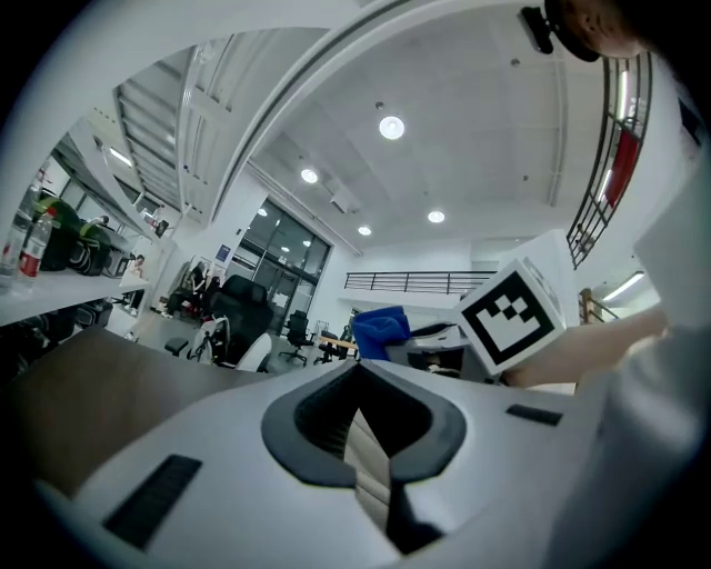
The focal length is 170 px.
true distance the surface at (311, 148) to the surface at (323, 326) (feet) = 21.5
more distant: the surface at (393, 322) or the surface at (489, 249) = surface at (489, 249)
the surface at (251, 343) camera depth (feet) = 3.4
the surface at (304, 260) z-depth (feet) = 21.4
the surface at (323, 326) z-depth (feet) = 22.0
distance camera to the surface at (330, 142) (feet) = 13.8
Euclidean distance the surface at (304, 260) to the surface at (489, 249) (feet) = 23.5
